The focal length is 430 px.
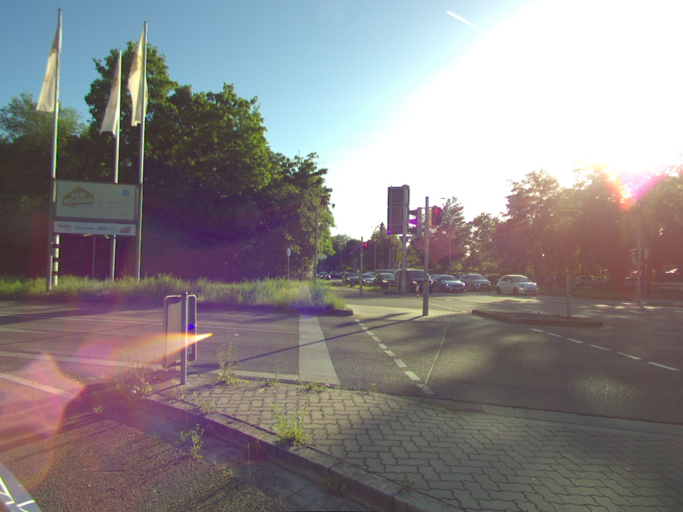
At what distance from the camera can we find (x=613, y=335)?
9599 millimetres

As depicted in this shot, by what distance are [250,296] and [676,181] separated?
4702cm

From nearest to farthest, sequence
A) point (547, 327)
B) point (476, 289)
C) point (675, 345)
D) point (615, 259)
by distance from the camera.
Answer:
1. point (675, 345)
2. point (547, 327)
3. point (476, 289)
4. point (615, 259)

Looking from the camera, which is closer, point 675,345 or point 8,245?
point 675,345

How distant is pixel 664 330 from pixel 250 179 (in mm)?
29969

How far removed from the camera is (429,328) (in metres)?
10.3

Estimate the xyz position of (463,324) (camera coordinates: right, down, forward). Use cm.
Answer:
(311, 171, 1102)

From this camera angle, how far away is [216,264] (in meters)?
35.7

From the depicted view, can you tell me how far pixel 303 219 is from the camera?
37.4 meters

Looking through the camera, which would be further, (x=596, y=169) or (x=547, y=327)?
(x=596, y=169)

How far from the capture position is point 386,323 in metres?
11.3

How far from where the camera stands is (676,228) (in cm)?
4257

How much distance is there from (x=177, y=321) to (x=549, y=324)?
9.49m

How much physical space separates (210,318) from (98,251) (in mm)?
30593

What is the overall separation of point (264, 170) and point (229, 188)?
520 centimetres

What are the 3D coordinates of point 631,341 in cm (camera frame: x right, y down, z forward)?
(570, 165, 858)

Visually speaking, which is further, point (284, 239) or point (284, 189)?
point (284, 189)

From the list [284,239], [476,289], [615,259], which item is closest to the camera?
[284,239]

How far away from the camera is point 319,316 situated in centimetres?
1230

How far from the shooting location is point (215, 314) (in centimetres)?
1246

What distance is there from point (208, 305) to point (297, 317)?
3532 millimetres

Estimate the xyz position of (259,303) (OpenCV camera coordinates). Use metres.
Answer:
(-2.64, 1.47, 13.61)

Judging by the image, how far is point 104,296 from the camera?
1518 centimetres
